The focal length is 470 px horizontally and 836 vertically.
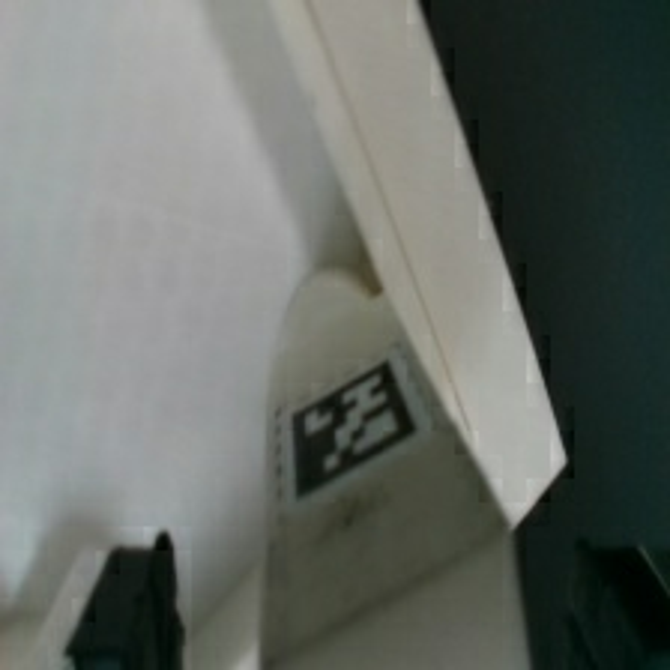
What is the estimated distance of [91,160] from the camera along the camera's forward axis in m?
0.129

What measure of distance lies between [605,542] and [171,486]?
151mm

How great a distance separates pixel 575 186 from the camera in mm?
149

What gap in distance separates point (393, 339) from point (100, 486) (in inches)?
3.91

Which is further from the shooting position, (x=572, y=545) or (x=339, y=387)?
(x=572, y=545)

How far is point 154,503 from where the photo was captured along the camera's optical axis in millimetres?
147

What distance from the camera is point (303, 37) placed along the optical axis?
10.7 cm

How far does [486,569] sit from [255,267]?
0.317ft

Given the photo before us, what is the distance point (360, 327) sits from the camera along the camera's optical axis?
107mm

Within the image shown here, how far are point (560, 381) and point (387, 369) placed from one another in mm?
95

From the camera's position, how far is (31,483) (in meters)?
0.141

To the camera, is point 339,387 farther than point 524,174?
No

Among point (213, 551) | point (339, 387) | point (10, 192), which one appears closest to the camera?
point (339, 387)

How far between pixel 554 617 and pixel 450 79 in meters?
0.117

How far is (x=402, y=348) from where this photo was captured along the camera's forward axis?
94 mm

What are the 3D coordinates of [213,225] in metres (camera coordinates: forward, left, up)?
(0.136, 0.036, 0.017)

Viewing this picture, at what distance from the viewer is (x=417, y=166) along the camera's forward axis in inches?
4.49

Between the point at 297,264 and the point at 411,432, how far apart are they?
0.235 feet

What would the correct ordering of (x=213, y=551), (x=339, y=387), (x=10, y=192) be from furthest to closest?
(x=213, y=551) → (x=10, y=192) → (x=339, y=387)

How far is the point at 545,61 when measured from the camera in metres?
0.142

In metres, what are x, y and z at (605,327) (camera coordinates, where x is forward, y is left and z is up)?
(0.158, -0.089, 0.000)

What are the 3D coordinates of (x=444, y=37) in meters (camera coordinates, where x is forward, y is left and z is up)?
(0.138, -0.030, 0.048)
